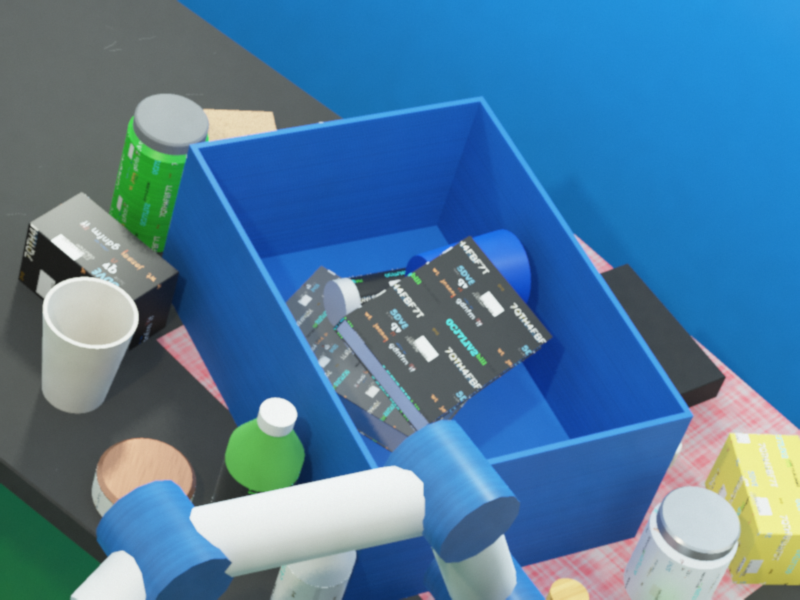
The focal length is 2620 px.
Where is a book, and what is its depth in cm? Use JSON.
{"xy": [442, 333], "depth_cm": 227.6}
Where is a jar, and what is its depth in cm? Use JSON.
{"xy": [155, 165], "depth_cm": 235.7}
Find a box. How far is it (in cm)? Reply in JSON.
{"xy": [98, 255], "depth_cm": 232.2}
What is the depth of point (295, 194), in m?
2.42
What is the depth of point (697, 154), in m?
2.81
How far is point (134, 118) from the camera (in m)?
2.36
